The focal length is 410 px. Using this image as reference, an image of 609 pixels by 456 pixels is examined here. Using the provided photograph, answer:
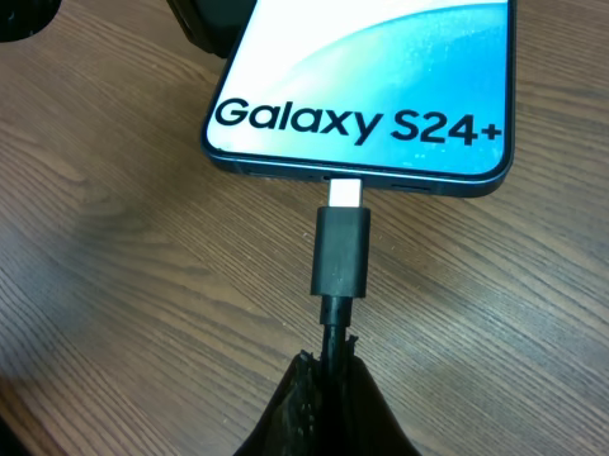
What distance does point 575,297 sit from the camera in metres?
0.261

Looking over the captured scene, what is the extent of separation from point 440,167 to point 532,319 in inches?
9.00

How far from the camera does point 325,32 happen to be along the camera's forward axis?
0.357 feet

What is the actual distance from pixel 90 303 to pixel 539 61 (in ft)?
1.449

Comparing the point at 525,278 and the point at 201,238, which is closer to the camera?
the point at 525,278

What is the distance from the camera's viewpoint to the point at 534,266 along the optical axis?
27.5 cm

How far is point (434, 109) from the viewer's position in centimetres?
9.5

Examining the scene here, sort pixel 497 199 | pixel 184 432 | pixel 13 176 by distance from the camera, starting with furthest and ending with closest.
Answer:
pixel 13 176 → pixel 184 432 → pixel 497 199

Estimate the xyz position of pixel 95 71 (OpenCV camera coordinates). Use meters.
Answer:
(-0.237, -0.179, 0.488)

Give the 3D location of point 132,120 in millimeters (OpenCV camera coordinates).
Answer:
(-178, -112, 443)

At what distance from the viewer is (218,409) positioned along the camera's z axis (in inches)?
12.50

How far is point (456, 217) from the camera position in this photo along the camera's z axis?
304mm

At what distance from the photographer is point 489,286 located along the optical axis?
281 mm

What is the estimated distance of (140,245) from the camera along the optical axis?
0.390 m

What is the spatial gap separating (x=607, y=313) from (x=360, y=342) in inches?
6.52

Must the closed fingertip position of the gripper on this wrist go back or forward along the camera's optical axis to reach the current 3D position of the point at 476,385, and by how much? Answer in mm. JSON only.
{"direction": "forward", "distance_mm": 171}

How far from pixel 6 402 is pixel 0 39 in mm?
328

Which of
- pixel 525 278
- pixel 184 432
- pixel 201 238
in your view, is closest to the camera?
pixel 525 278

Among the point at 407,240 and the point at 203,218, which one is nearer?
the point at 407,240

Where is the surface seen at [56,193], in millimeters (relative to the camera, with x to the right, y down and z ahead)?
(-254, -36, 445)

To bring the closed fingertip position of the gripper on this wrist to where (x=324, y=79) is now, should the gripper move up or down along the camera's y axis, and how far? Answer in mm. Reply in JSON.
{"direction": "up", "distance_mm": 72}

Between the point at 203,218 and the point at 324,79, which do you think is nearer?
the point at 324,79

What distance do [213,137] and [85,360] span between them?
1.122 ft

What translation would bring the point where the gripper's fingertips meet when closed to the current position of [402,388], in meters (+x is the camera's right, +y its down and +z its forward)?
(0.060, 0.077, 0.185)

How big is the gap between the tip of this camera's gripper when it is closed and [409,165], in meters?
0.051

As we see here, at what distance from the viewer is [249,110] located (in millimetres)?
104

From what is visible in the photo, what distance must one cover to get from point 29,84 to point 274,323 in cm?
43.7
